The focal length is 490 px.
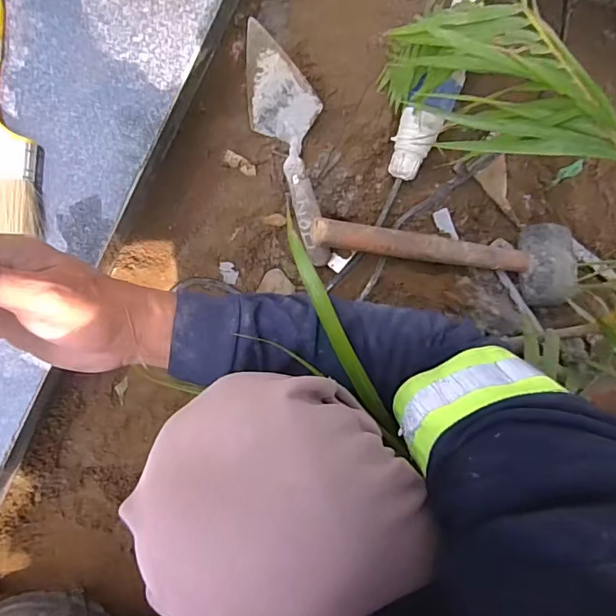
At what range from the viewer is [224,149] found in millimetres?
586

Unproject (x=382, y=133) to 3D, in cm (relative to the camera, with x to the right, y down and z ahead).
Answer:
(8.9, -21.6, 63.3)

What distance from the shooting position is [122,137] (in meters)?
0.478

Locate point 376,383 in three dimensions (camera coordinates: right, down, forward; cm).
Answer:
(4.2, 4.9, 32.3)

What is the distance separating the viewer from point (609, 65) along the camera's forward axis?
2.282 ft

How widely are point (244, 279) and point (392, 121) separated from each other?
0.268m

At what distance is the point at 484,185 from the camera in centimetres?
66.2

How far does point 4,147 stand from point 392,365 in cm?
39.7

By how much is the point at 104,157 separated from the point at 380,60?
356mm

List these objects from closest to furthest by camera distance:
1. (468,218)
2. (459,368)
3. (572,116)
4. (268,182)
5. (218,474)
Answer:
(218,474) → (459,368) → (572,116) → (268,182) → (468,218)

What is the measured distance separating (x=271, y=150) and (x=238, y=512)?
1.593 ft

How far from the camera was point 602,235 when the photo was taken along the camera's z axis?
71.9 centimetres

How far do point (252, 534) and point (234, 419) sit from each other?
4.9cm

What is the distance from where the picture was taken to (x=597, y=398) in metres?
0.531

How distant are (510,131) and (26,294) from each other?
40.3 cm

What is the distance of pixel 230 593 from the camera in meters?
0.188

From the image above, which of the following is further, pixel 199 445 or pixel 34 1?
pixel 34 1

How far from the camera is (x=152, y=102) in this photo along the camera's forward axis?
48.2cm

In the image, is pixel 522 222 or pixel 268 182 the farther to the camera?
pixel 522 222

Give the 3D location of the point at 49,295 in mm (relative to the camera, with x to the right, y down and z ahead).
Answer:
(-137, -6, 247)

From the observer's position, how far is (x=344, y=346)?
31.2 cm

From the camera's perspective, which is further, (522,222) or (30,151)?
(522,222)

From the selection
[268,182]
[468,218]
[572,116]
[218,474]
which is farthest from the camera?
[468,218]
